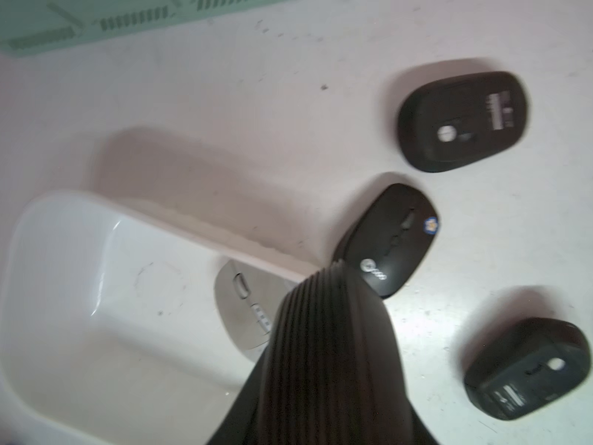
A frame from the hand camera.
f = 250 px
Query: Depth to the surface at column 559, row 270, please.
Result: Approximately 18.8 cm.
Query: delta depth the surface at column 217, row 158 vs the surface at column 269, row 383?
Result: Around 15.8 cm, I think.
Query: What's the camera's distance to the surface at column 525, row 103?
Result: I'd say 15.6 cm.
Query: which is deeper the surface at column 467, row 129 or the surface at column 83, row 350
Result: The surface at column 83, row 350, it's more distant.
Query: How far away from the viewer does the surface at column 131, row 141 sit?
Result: Around 23.3 cm.
